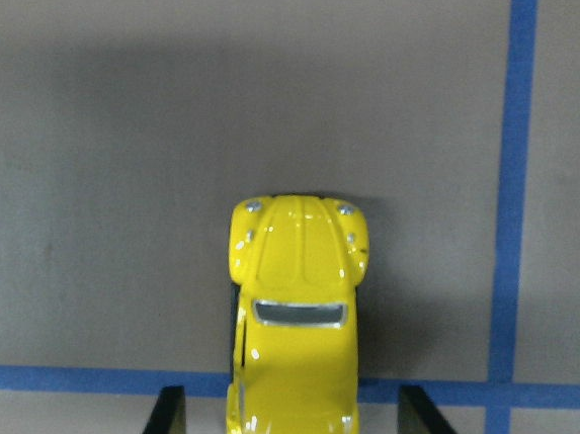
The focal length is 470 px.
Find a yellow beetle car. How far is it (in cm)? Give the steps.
Location: (298, 247)
Edge pixels: (235, 334), (357, 336)
Apparent span = sqrt((357 - 235)**2 + (336 - 334)**2) = 122 px
Real span ~ 4.2 cm
Depth = focal length * real span / apparent span = 470 * 4.2 / 122 = 16.2 cm
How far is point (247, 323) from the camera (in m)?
0.16
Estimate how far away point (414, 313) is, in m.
0.19
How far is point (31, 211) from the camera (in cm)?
19.1
